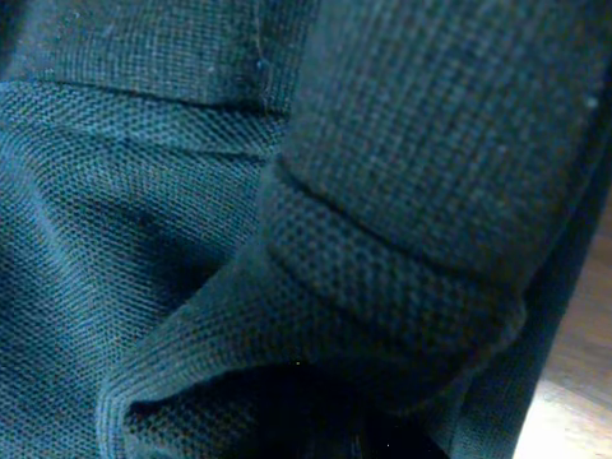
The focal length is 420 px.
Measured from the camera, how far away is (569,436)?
0.280 feet

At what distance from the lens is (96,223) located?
0.331ft

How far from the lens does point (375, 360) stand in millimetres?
65

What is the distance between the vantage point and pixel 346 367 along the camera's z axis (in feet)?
0.22

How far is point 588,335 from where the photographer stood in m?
0.08

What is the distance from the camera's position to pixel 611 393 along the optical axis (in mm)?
79

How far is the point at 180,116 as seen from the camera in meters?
0.09

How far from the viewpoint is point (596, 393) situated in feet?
0.26
